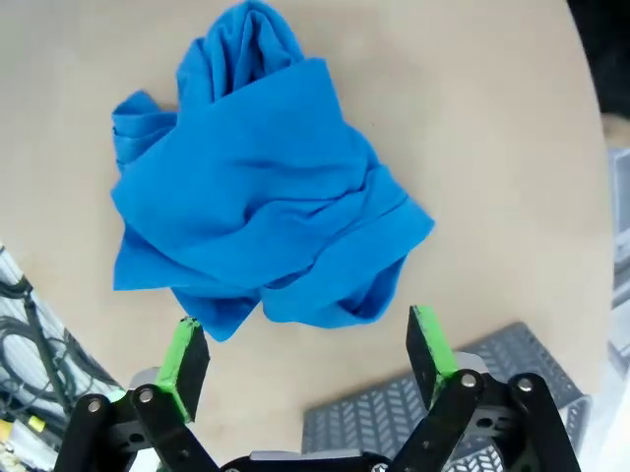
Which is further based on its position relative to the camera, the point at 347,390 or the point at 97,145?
the point at 347,390

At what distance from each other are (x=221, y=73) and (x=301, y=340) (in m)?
0.247

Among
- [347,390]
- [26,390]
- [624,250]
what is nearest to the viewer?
[347,390]

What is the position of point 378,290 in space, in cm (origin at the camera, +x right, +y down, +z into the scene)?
(5.1, 3.5, 28.1)

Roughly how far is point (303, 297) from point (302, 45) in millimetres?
175

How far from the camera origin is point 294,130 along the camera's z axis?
189 millimetres

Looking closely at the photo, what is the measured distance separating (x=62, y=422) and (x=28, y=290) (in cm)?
40.5

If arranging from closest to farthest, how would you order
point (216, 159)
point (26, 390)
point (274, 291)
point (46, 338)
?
point (216, 159) → point (274, 291) → point (46, 338) → point (26, 390)

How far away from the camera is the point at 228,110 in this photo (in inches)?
6.88

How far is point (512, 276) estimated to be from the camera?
1.034 ft

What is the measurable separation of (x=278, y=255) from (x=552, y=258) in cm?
28.2

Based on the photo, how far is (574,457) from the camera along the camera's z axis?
6.6 cm

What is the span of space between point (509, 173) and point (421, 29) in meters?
0.139

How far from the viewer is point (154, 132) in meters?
0.216

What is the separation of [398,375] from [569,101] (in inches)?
12.76

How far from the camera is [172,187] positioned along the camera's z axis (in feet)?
0.597

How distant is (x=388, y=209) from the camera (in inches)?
9.74

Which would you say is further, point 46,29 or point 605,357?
point 605,357

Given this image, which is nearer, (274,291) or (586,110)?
(274,291)

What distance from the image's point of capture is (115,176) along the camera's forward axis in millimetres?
260

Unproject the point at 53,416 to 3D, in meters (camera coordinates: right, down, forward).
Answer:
(-0.620, 0.403, 0.615)

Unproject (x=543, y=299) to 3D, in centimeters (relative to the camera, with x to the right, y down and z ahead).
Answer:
(24.9, 5.7, 33.1)

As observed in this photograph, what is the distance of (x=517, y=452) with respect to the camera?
7.9cm
